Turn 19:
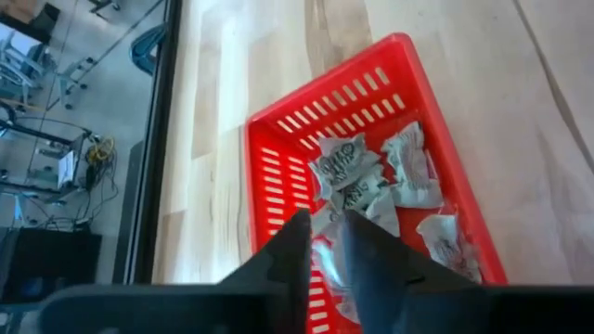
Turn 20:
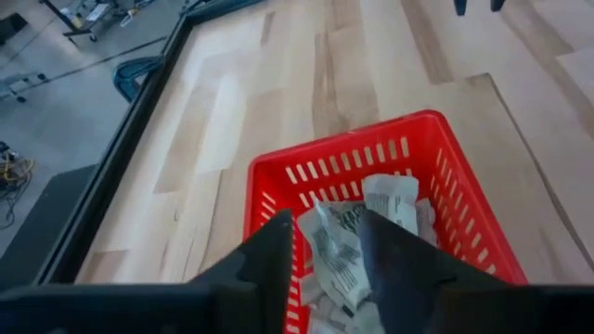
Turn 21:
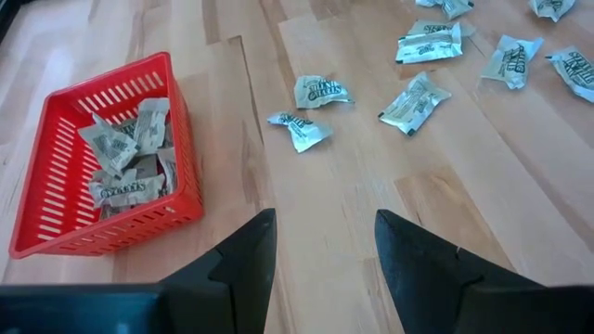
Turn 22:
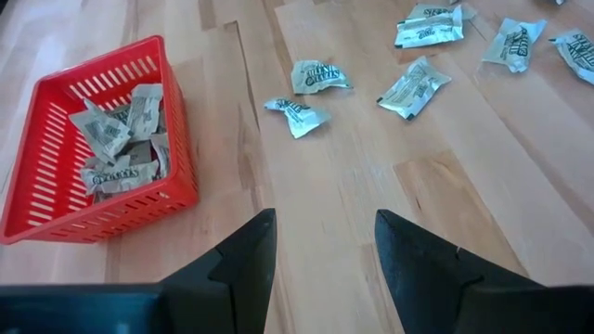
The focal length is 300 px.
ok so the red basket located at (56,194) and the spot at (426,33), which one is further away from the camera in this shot The spot at (426,33)
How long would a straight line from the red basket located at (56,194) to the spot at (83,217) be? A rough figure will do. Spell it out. Seven centimetres
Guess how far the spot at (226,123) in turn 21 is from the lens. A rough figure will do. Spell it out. Twenty-eight centimetres
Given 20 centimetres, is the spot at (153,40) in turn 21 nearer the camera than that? No
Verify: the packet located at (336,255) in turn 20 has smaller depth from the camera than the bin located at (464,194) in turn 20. No
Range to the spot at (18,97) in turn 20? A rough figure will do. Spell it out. Three hundred sixteen centimetres
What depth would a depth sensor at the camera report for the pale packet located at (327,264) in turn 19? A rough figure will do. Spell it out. Sixteen centimetres
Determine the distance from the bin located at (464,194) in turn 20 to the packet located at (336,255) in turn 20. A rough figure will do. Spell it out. Seven centimetres
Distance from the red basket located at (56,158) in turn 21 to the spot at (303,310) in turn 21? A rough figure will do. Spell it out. Twenty-two centimetres
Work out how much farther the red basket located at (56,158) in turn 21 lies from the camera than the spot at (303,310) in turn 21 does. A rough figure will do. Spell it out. Five centimetres
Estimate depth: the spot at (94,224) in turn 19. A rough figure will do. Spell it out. Two hundred thirty-six centimetres
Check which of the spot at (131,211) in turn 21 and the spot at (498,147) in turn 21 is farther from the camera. The spot at (498,147) in turn 21
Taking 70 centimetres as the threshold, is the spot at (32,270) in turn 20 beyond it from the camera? Yes
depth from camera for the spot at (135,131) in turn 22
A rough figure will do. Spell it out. Twenty-four centimetres
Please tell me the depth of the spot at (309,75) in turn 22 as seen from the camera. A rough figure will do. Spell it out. Twenty-six centimetres
